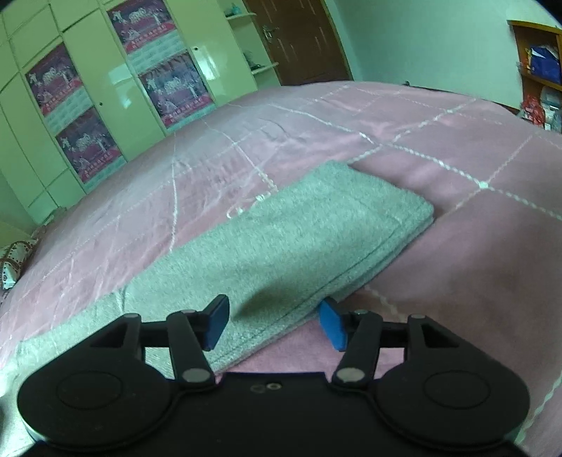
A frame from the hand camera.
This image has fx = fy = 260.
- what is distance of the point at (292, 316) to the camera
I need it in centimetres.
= 15.8
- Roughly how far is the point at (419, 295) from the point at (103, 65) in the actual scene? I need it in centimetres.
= 200.9
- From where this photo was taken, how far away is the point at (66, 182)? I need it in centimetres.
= 144.8
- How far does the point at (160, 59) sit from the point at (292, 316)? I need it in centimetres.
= 188.3
